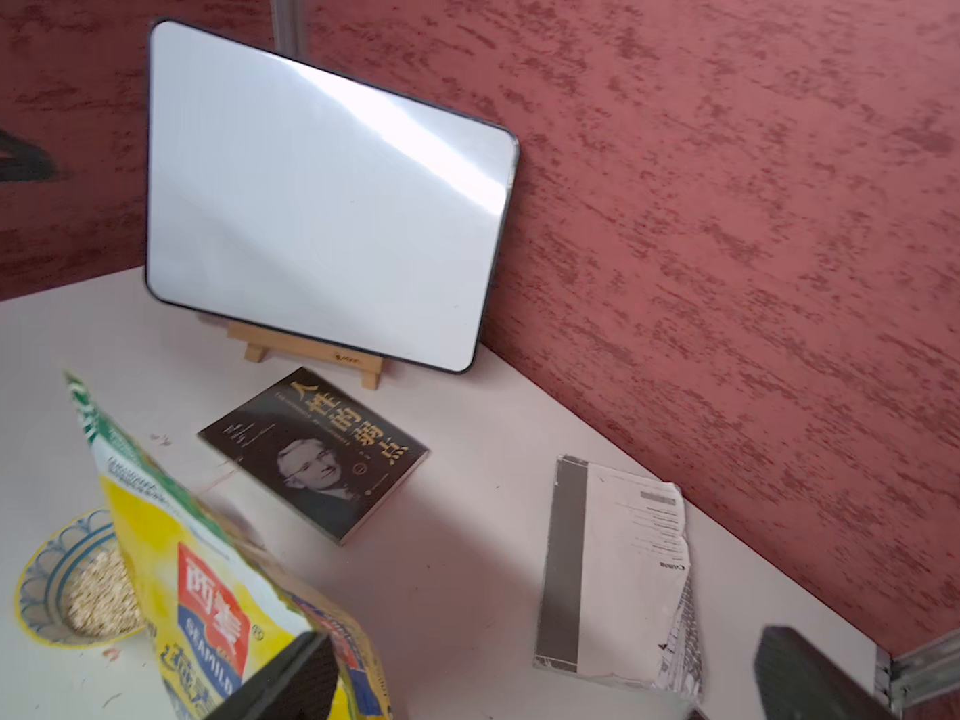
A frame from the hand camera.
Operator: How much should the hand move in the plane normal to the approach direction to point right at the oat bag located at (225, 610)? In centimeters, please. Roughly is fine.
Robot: 16 cm to the left / 11 cm down
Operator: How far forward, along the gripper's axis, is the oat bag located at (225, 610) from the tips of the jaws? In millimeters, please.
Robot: 101 mm
